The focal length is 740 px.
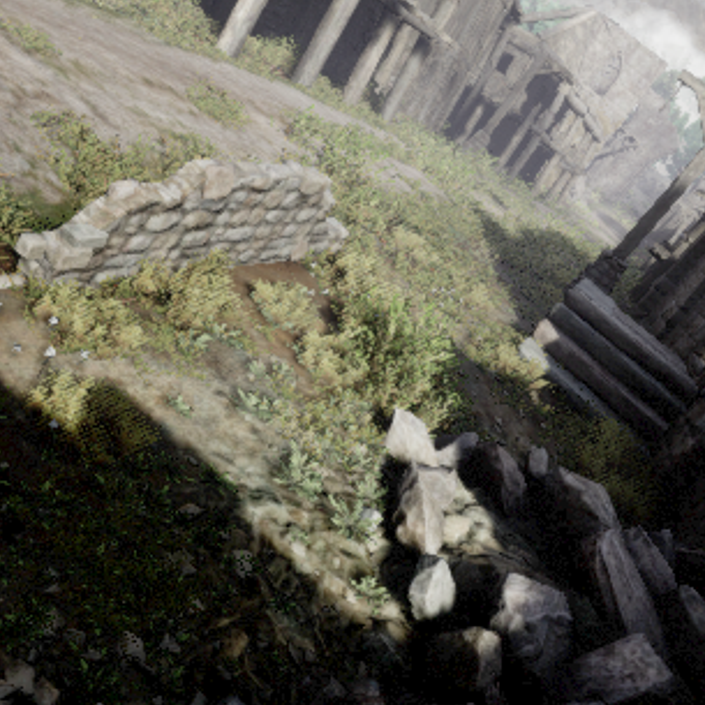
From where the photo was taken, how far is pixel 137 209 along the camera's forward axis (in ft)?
15.9

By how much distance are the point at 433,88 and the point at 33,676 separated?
84.5 feet

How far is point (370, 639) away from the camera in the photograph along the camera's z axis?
3972 mm

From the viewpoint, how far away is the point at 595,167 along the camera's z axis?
69466 mm

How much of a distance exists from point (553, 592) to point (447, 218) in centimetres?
925

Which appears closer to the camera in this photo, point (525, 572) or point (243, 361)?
point (525, 572)

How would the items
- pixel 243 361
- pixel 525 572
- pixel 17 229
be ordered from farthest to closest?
1. pixel 243 361
2. pixel 17 229
3. pixel 525 572

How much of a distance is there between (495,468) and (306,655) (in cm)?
223

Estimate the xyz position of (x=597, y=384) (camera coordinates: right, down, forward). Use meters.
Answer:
(3.23, 0.42, 9.51)

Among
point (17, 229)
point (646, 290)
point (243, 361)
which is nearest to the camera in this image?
point (17, 229)

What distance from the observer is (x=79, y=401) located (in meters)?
4.11

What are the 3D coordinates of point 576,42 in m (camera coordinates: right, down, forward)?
(11.44, -15.75, 36.65)

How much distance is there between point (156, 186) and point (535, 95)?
3484cm

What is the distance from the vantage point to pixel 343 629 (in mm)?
3949

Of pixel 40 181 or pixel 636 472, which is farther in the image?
pixel 636 472

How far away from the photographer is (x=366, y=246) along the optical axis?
915 cm

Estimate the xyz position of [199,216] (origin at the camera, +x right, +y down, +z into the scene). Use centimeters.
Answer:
(-110, -100, 550)

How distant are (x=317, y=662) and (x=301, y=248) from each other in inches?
177

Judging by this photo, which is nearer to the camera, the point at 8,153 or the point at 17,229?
the point at 17,229

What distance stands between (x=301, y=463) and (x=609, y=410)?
19.2 feet

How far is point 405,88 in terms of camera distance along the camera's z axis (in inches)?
750

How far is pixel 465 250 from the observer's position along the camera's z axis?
11855 millimetres

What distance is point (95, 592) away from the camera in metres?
3.36
